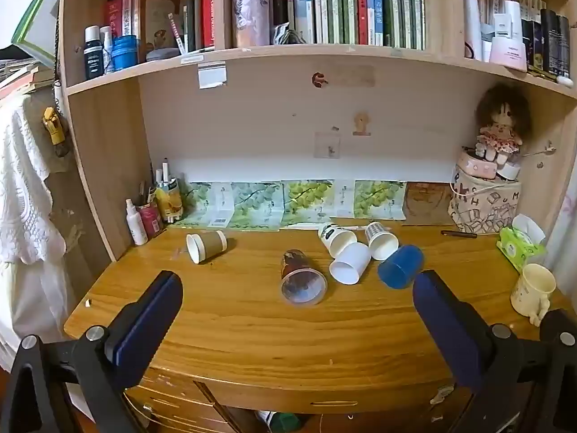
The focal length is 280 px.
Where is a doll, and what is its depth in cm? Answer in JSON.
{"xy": [502, 111], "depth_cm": 55.9}
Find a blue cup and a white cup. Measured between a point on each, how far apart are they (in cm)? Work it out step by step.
Blue cup: at (397, 271), depth ≈ 51.0 cm
White cup: at (347, 267), depth ≈ 54.5 cm
Offset in the image plane ≈ 9.7 cm
Depth offset = 54.5 - 51.0 = 3.5 cm
Straight-line distance = √(offset in the image plane² + depth offset²) = √(9.7² + 3.5²) = 10.3 cm
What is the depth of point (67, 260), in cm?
51.1
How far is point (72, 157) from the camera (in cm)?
49.1
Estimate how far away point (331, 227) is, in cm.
63.6
